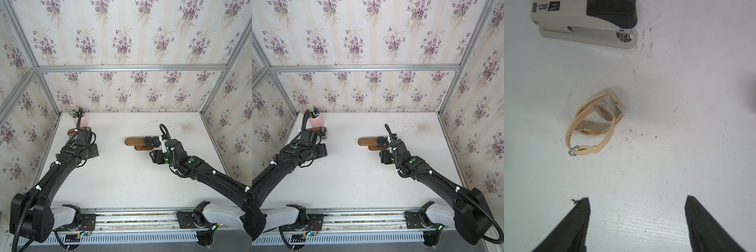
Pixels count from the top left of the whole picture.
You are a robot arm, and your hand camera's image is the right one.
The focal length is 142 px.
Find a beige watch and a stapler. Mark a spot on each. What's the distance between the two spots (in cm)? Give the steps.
Beige watch: at (592, 124), depth ≈ 22.2 cm
Stapler: at (583, 28), depth ≈ 22.0 cm
Difference in the image plane ≈ 14.1 cm
Depth difference = 22.2 - 22.0 = 0.2 cm
Total distance = sqrt(difference in the image plane^2 + depth difference^2) = sqrt(14.1^2 + 0.2^2) = 14.1 cm
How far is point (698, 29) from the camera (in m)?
0.26
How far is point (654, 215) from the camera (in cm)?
22.3
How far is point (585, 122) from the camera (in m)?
0.22
